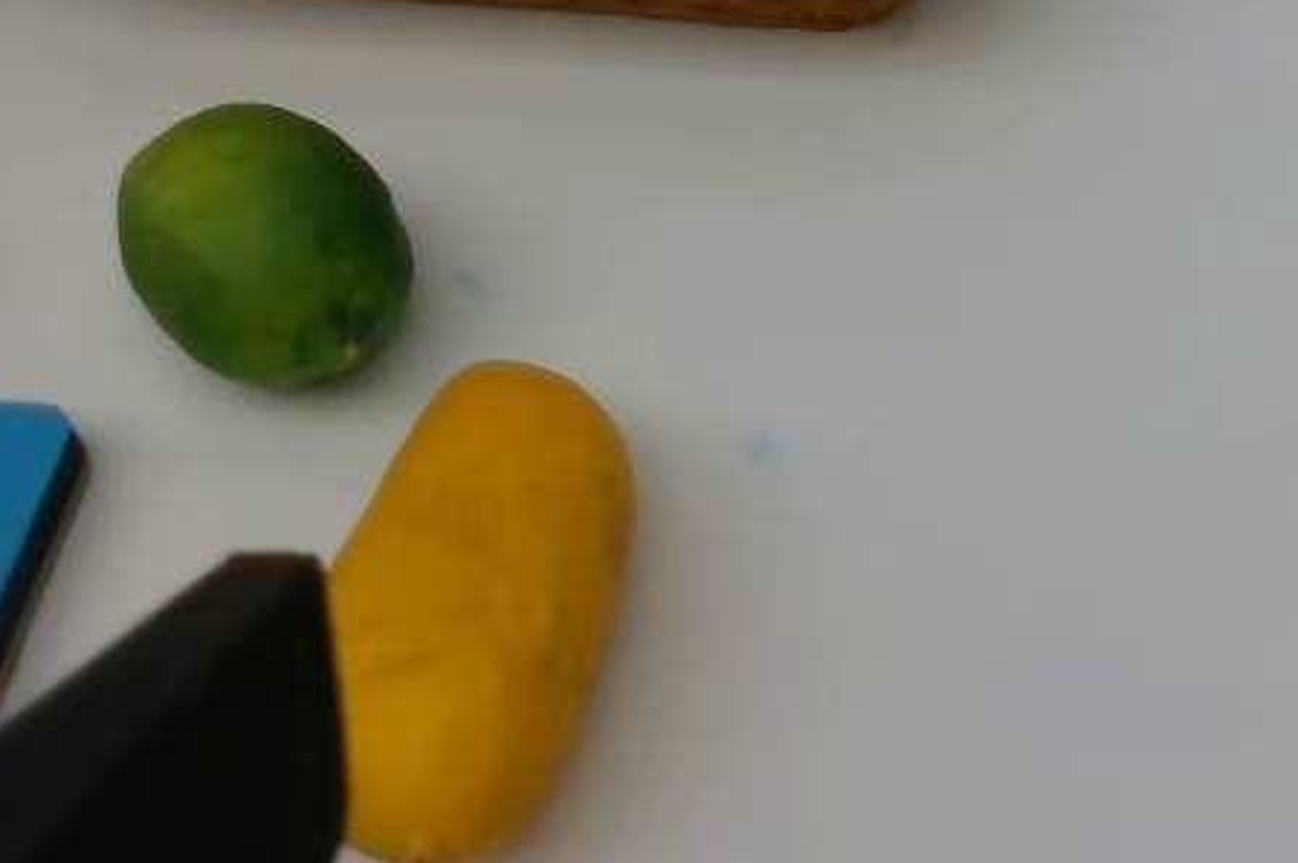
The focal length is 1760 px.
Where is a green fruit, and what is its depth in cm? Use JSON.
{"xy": [265, 244], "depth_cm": 42.4}
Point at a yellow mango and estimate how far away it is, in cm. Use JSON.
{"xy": [476, 577], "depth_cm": 36.4}
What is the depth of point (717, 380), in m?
0.47
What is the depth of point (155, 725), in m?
0.10
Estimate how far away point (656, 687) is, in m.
0.41
